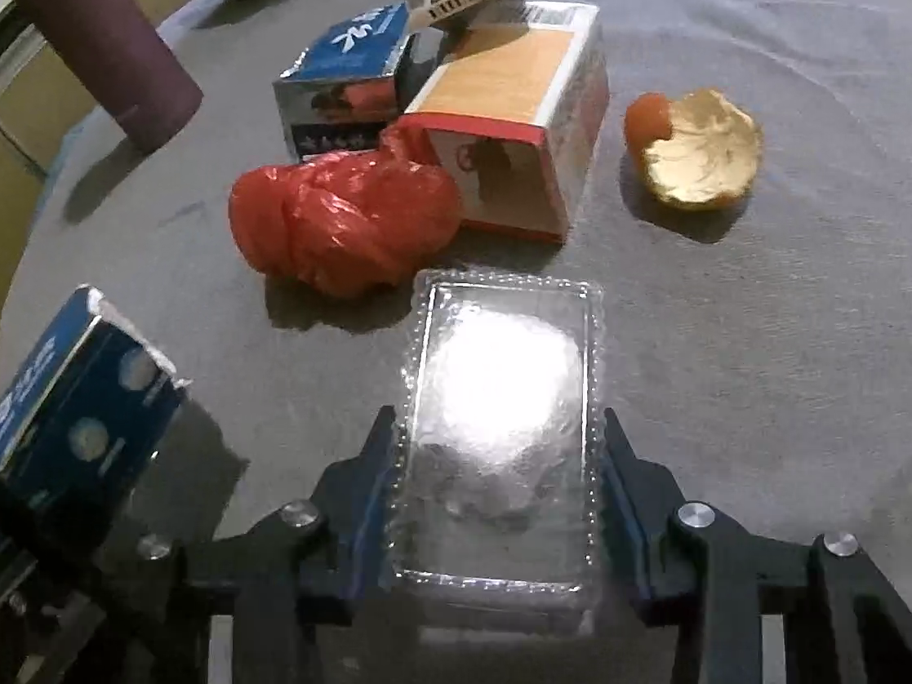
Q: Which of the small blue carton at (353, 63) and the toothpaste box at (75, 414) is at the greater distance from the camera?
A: small blue carton
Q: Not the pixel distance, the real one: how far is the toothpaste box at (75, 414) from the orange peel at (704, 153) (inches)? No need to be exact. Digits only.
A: 8
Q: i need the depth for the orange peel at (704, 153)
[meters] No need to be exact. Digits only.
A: 0.15
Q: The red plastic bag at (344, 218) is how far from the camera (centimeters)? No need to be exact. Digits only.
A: 14
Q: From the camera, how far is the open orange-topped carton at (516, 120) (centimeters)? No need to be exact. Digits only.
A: 14
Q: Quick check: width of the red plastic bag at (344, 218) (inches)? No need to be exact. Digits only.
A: 2
